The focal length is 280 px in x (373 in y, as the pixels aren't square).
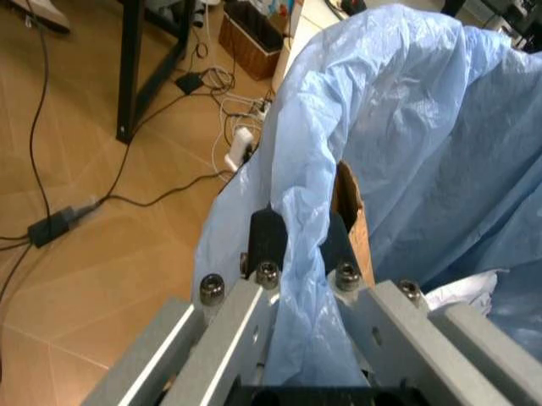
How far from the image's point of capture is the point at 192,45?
5.975ft

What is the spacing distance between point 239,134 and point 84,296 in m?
0.80

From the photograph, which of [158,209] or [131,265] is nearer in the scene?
[131,265]

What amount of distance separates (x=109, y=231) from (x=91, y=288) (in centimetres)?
17.0

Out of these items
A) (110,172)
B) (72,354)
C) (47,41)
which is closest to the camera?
(72,354)

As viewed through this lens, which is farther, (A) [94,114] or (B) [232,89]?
(B) [232,89]

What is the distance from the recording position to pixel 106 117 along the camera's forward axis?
1.22m

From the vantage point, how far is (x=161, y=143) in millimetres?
1289

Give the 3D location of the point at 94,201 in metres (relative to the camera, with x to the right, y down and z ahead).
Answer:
(-0.644, -0.012, 1.000)

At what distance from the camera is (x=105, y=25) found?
5.053 ft

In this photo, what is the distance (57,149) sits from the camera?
3.428 feet

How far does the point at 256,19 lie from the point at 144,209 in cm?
148.2

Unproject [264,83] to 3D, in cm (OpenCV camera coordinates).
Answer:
(-3.9, -67.2, 200.1)

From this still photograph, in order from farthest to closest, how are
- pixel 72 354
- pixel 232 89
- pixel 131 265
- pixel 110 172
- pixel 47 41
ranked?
pixel 232 89 > pixel 47 41 > pixel 110 172 > pixel 131 265 > pixel 72 354

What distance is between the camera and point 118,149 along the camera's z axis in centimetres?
116.8

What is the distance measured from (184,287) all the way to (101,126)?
669mm

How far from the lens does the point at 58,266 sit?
852mm

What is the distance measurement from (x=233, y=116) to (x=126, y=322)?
1.06 meters

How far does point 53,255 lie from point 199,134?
769mm

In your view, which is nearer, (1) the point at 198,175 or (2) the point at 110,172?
(2) the point at 110,172

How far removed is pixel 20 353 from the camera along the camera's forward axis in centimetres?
71.9

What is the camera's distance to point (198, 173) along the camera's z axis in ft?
4.26

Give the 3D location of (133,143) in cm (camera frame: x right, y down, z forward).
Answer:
(-61.0, -21.0, 121.9)
